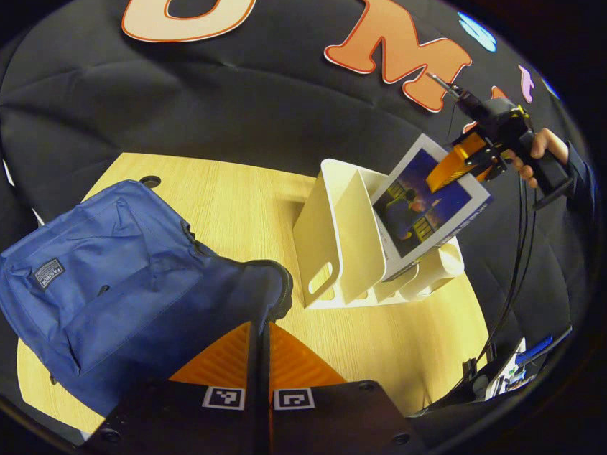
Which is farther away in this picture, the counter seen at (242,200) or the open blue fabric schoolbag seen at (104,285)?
counter
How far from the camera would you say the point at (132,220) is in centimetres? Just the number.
26.5
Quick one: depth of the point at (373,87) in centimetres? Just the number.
44.0
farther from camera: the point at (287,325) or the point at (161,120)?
point at (161,120)
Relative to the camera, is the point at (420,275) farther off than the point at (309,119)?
no
